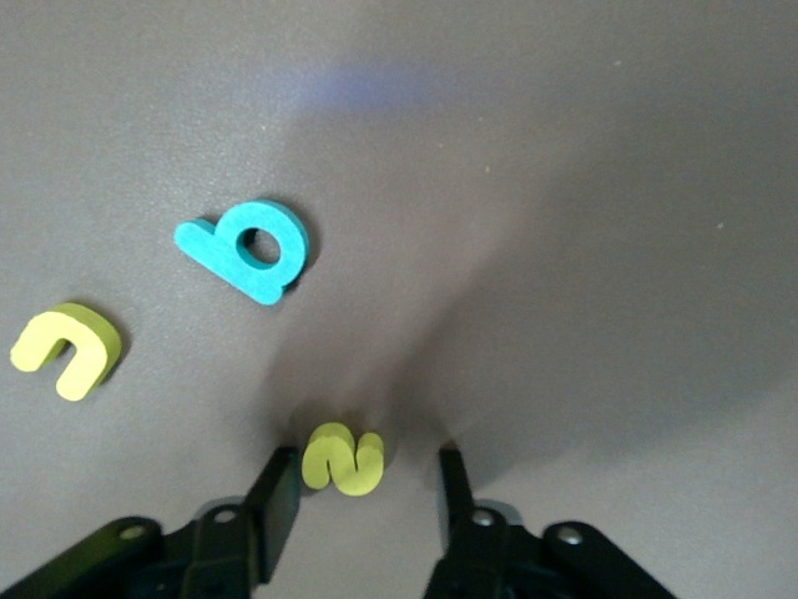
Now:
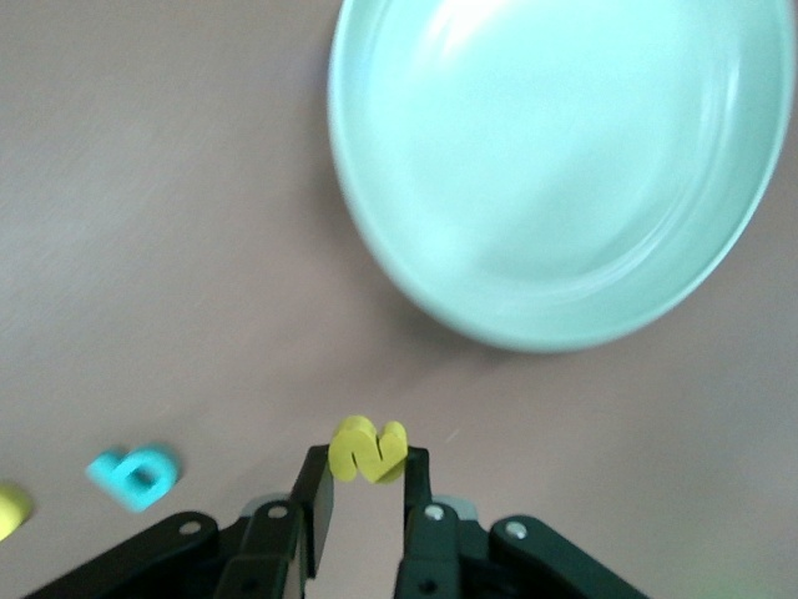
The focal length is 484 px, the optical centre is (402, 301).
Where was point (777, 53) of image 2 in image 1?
out of view
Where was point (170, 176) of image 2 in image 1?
out of view
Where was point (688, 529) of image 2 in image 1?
out of view
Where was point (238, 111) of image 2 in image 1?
out of view
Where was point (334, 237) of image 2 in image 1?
out of view
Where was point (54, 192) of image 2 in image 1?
out of view
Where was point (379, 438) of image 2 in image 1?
moved
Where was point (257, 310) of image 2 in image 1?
out of view
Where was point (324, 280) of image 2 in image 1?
out of view
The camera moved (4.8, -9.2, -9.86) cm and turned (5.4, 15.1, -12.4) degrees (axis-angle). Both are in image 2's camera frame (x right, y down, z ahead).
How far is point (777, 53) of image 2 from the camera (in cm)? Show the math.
Same point in image 1: out of view, so can't triangulate
Depth ≈ 20.6 cm
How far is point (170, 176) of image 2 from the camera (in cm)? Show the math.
Same point in image 1: out of view, so can't triangulate
Depth ≈ 19.3 cm
